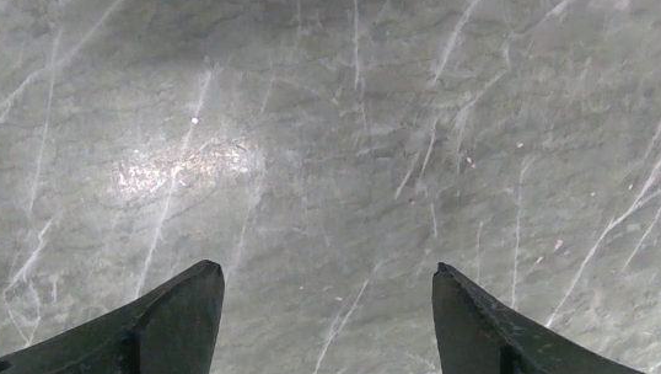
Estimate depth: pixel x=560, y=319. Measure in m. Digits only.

0.320

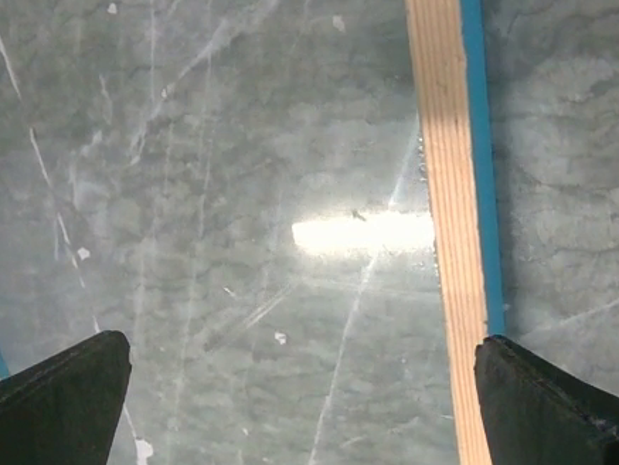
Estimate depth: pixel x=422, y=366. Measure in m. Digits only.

0.234

